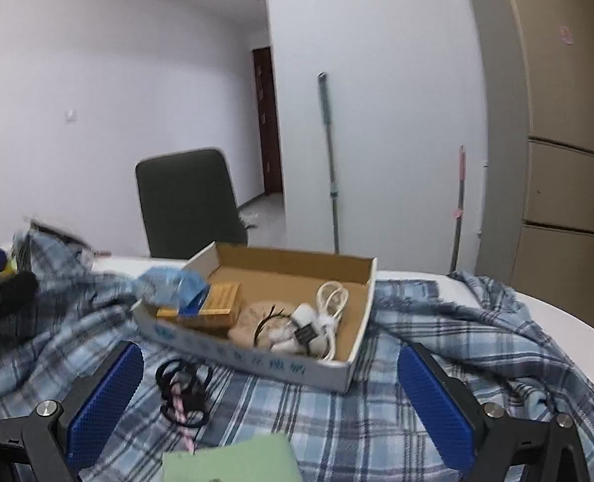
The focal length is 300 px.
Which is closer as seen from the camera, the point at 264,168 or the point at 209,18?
the point at 209,18

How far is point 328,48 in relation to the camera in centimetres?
114.3

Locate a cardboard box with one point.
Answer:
(264, 360)

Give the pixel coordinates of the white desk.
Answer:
(584, 335)

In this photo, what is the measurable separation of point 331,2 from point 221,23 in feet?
8.549

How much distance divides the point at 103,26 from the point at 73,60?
1.337 feet

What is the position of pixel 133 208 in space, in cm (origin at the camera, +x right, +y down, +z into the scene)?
(-123.0, -26.1, 204.9)

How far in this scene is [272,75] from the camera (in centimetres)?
369.9

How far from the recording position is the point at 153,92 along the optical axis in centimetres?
208.1

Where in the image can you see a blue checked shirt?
[367, 459]

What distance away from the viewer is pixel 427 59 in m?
1.037

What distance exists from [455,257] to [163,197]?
109.6 cm

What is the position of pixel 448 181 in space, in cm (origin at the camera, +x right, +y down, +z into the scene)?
(67.0, -26.8, 120.2)

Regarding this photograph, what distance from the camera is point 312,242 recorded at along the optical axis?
150.2cm

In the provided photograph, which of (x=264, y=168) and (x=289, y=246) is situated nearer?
(x=289, y=246)

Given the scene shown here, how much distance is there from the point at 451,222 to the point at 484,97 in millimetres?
601

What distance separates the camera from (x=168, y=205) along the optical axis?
3.470 ft

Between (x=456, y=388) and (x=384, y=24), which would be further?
(x=384, y=24)

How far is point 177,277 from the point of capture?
29.6 centimetres

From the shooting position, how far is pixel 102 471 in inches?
5.50
